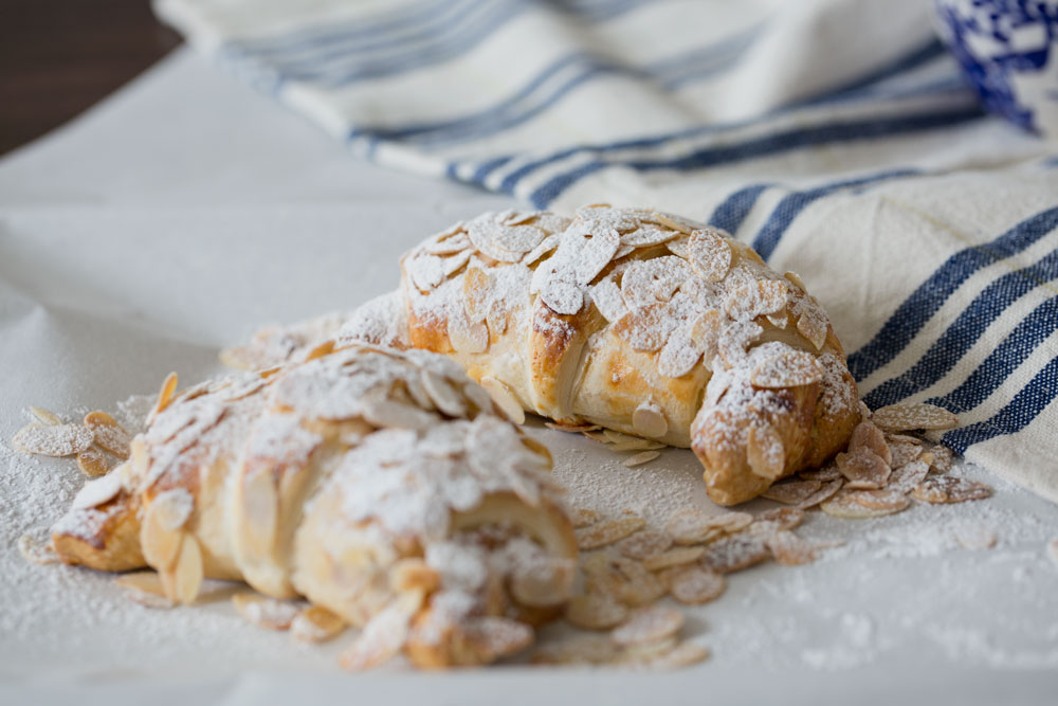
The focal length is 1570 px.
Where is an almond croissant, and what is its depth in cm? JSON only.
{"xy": [344, 505], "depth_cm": 30.7}
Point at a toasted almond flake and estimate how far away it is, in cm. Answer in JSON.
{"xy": [913, 417], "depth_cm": 37.4}
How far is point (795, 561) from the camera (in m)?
0.330
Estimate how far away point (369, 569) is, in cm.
30.3
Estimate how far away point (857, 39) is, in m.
0.556
